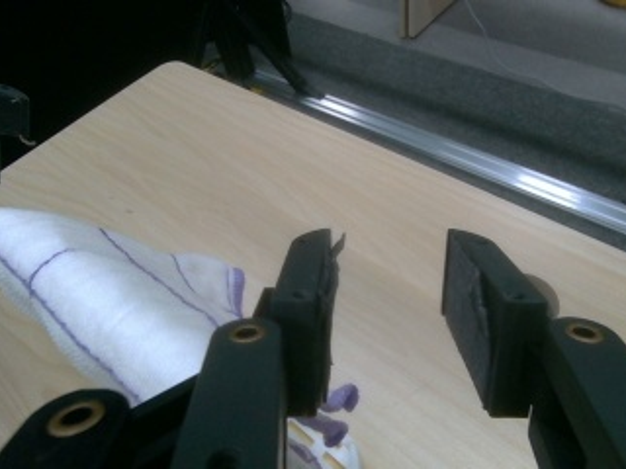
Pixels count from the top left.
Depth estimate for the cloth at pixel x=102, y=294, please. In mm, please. 143
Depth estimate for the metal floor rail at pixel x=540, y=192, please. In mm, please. 1107
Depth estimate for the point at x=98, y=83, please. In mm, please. 1149
